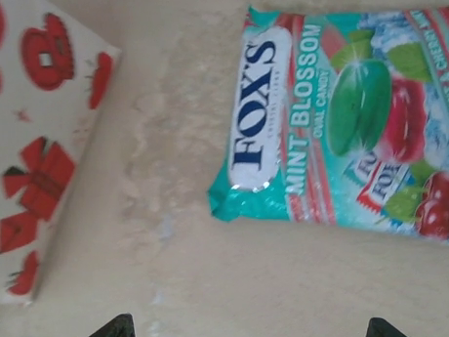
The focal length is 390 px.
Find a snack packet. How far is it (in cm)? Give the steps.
Location: (368, 115)
Endpoints: (350, 225), (376, 13)
Size in the image = sqrt((376 - 350)^2 + (225 - 13)^2) = 214 px
Real size ≈ 11.7 cm
Distance from the camera = focal length * real size / size in the image = 390 * 11.7 / 214 = 21.3 cm
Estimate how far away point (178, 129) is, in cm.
26.9
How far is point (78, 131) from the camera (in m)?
0.272
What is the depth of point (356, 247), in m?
0.221
